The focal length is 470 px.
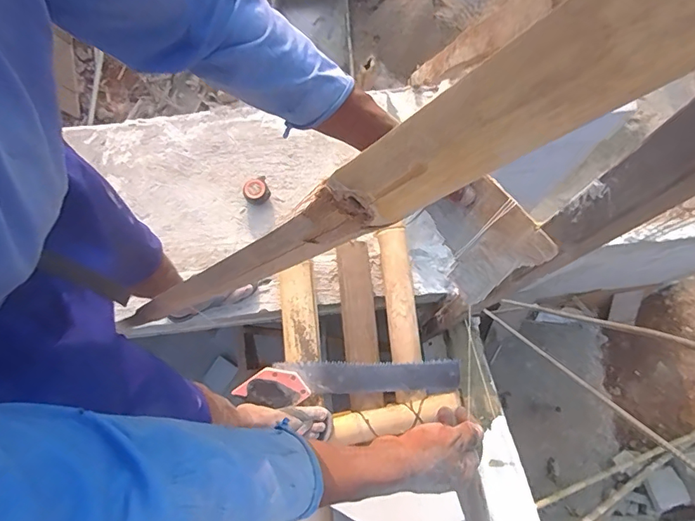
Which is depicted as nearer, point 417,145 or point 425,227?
point 417,145

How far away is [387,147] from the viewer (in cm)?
19.2

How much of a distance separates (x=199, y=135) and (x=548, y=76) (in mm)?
1373

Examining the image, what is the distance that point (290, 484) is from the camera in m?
0.363

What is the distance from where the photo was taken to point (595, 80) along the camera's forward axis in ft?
0.435

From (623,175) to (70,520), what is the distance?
39.9 centimetres

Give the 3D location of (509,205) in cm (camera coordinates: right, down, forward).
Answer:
(16.2, -5.5, 46.9)

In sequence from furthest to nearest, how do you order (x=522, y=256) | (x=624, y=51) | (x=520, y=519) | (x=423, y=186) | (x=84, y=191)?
(x=520, y=519)
(x=84, y=191)
(x=522, y=256)
(x=423, y=186)
(x=624, y=51)

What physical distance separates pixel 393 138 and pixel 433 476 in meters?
0.349

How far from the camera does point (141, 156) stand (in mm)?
1382

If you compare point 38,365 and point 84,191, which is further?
point 84,191

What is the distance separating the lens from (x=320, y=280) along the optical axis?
3.984 ft

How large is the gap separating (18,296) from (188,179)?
88.6 cm

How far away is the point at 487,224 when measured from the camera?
487 mm

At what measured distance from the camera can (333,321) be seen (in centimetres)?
175.2

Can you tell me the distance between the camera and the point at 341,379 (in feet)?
3.476

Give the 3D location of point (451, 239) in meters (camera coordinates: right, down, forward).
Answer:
(0.114, -0.022, 0.516)

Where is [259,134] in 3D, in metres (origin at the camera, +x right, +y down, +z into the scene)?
(-0.255, -0.366, 1.382)

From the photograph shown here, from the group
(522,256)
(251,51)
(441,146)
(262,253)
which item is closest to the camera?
(441,146)

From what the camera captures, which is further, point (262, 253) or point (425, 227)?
point (425, 227)

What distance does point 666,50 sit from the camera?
0.399 feet

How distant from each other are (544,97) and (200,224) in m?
1.265
